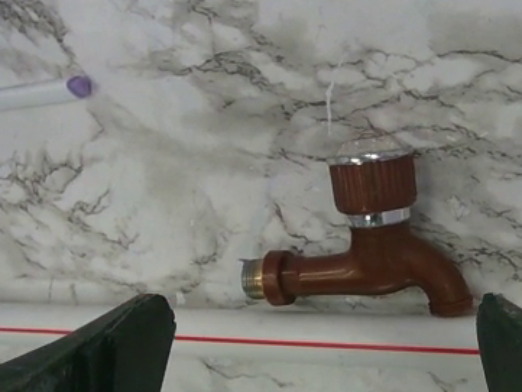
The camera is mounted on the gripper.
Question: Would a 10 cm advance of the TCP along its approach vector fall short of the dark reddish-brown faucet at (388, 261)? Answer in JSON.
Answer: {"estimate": false}

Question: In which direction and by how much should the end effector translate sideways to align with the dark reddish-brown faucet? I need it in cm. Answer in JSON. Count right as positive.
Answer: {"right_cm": 2.7}

